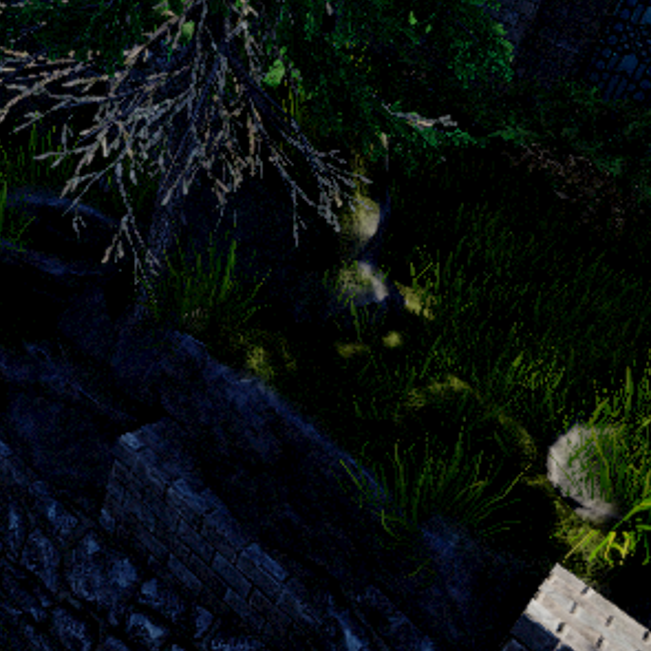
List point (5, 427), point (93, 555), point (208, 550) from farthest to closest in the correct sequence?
point (5, 427)
point (93, 555)
point (208, 550)

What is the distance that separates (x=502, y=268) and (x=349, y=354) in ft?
8.00

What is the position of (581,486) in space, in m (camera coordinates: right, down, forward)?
(1.77, 1.12, 4.78)

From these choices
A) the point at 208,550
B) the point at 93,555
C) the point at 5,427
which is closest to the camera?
the point at 208,550

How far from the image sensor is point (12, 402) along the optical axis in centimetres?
673

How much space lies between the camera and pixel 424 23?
3858 millimetres

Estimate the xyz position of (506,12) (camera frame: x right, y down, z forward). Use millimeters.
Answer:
(2587, -4414, 10125)

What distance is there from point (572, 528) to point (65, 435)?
442cm

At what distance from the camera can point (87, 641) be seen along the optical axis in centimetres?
561

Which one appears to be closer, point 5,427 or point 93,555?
point 93,555

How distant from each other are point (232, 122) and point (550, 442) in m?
3.77

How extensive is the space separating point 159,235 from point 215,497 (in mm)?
2201

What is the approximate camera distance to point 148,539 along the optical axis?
5414mm

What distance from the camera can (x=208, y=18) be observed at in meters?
5.12

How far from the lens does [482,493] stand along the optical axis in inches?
182

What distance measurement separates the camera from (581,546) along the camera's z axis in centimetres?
444

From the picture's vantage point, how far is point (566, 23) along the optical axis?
988 cm

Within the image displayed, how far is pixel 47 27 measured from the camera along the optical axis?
372cm

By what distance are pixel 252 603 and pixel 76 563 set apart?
1.76 meters

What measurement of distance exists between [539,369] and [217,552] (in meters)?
2.83

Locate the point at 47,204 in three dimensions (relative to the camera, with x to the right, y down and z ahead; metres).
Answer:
(-2.79, -1.20, 7.25)
